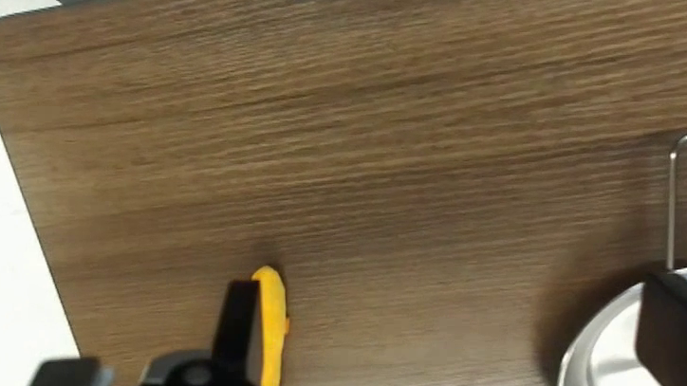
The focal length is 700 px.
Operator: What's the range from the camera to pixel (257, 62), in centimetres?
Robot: The depth is 33.4 centimetres.
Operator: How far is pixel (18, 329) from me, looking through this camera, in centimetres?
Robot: About 120.9 centimetres.
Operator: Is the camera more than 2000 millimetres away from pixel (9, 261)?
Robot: no
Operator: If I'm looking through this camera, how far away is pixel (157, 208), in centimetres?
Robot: About 36.0 centimetres from the camera.
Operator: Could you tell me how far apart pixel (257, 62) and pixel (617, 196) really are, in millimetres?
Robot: Close to 193 millimetres.
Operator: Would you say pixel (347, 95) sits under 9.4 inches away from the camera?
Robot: no
